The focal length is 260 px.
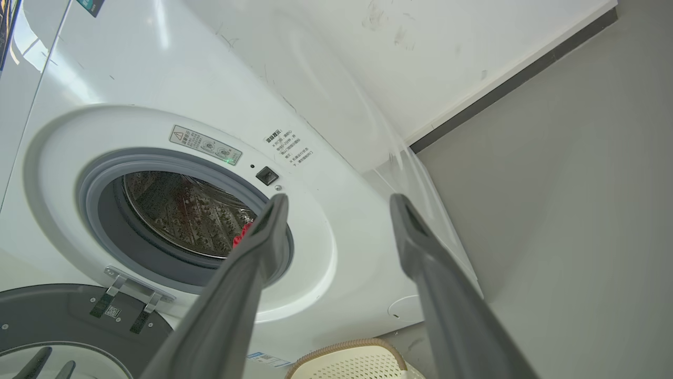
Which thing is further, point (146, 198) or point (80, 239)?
point (146, 198)

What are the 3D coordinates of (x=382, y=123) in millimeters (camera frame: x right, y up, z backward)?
(127, 165, -687)

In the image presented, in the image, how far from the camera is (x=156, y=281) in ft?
1.656

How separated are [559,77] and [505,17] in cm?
23.1

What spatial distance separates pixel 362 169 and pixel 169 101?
0.228m

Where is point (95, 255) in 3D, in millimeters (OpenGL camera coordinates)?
(-443, -128, -464)

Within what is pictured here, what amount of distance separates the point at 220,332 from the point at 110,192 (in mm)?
494

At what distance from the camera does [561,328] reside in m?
0.406

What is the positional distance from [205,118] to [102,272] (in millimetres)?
451

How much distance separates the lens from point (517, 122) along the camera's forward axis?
72.9 centimetres

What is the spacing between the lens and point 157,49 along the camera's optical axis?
0.234m

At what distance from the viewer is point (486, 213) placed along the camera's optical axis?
24.77 inches

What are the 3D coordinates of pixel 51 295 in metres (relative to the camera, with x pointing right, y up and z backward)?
(-0.480, -0.185, -0.411)

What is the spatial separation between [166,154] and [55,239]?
12.34 inches

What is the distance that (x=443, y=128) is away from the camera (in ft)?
2.992

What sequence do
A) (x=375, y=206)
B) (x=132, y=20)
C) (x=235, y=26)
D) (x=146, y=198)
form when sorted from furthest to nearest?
(x=146, y=198)
(x=375, y=206)
(x=235, y=26)
(x=132, y=20)

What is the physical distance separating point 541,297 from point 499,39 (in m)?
0.694

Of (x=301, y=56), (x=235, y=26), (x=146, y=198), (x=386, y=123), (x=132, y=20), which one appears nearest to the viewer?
(x=132, y=20)

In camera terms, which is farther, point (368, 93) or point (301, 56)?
point (368, 93)

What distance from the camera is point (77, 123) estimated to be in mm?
297

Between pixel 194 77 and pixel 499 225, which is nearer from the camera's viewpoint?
pixel 194 77

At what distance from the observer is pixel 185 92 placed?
0.845ft

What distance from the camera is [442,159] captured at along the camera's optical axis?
2.829 ft
